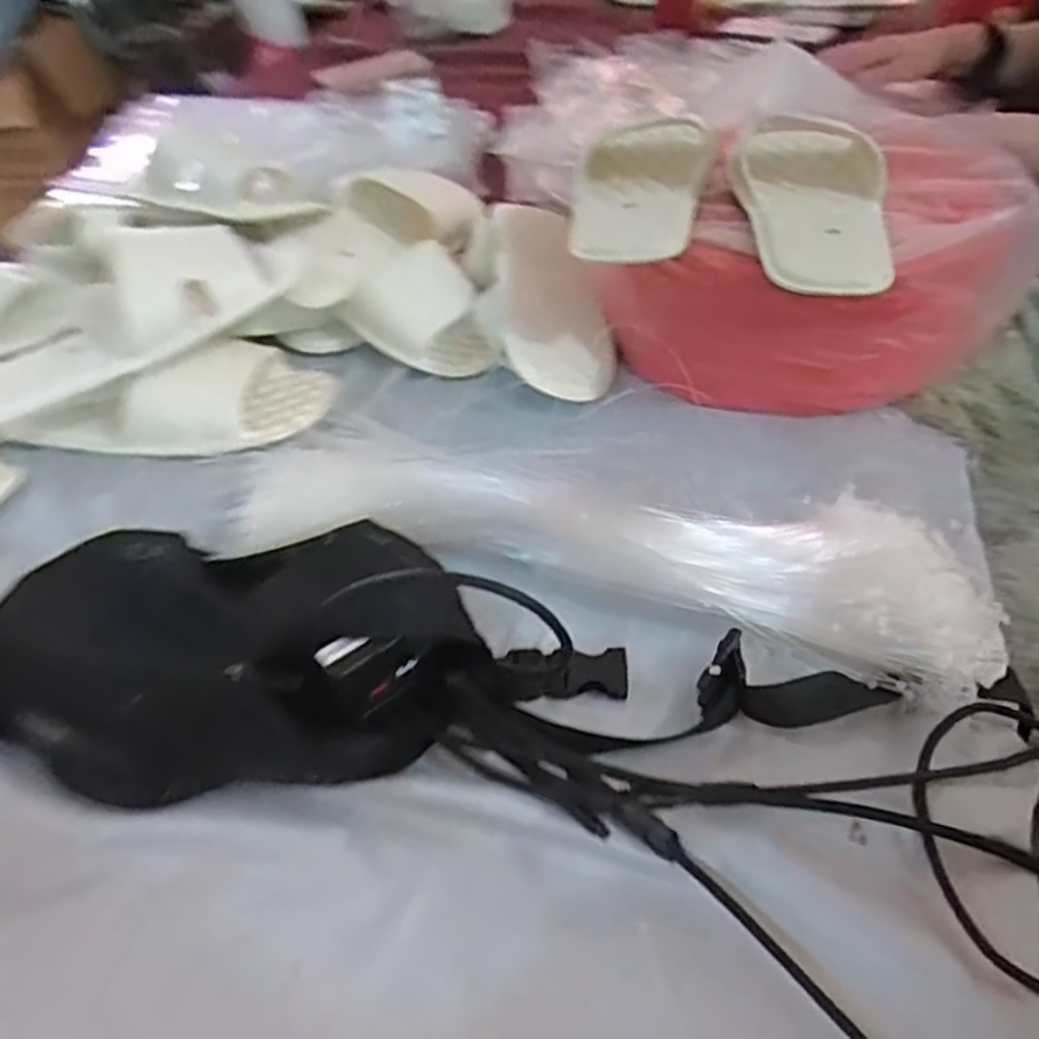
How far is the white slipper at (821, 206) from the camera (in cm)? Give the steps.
Opposite edges: (811, 116), (811, 294)
True span across the line of sight ≈ 12.3 cm
Span in the image = 294 − 116 = 178 px
Focal length ≈ 800 px
Depth = focal length × true span / span in the image = 800 × 12.3 / 178 = 55.3 cm
